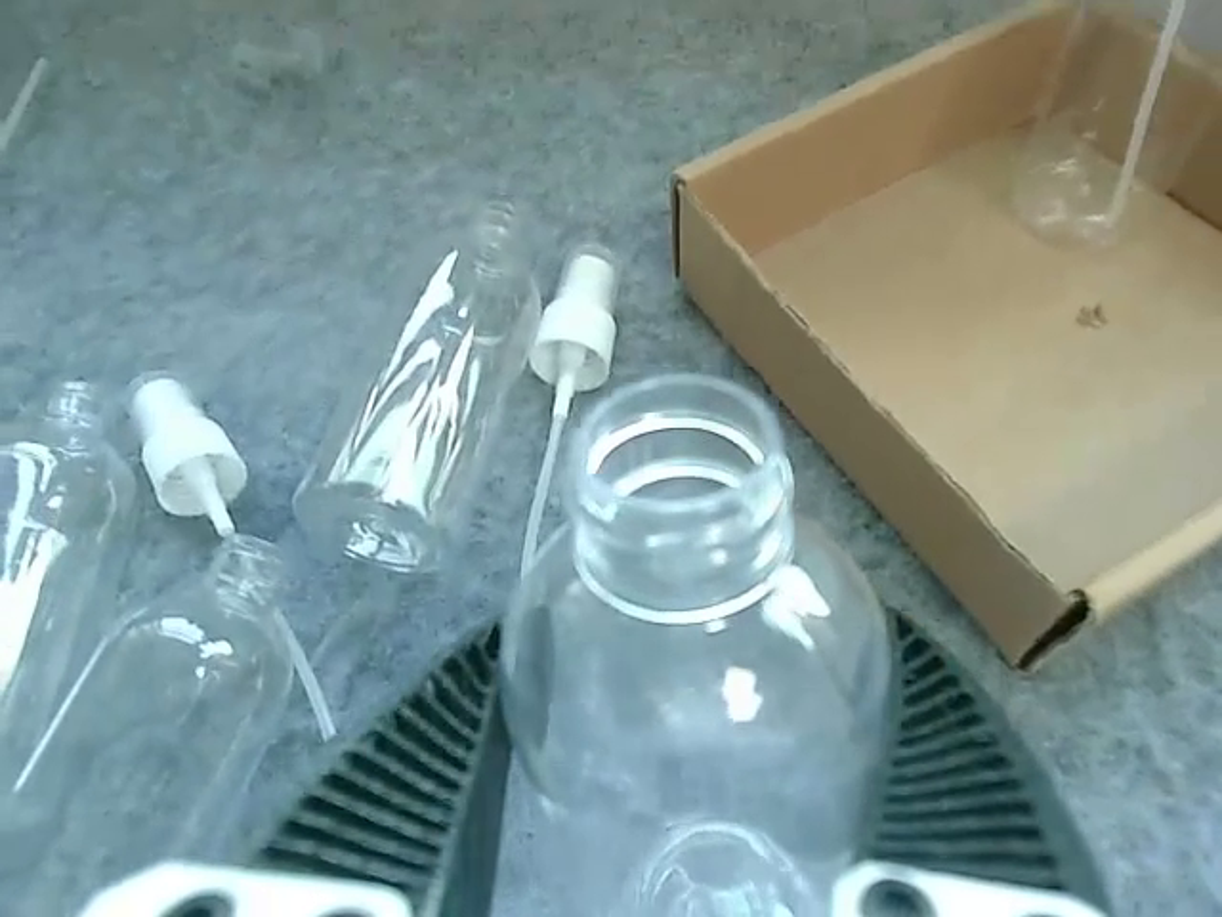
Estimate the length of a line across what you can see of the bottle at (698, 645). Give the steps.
Real size ≈ 4.8 cm
Endpoints: (503, 645), (888, 645)
Size in the image = 888 - 503 = 385 px
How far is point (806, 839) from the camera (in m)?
0.098
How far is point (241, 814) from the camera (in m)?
0.196
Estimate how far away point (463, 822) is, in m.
0.091
